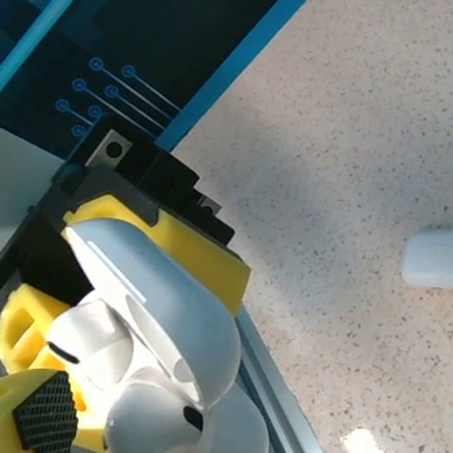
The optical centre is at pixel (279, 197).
[request] Position of the lid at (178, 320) w.r.t. the fingertips, camera axes x right, y down, z forward, in inches.
[reply] [-0.8, -0.5, 0.0]
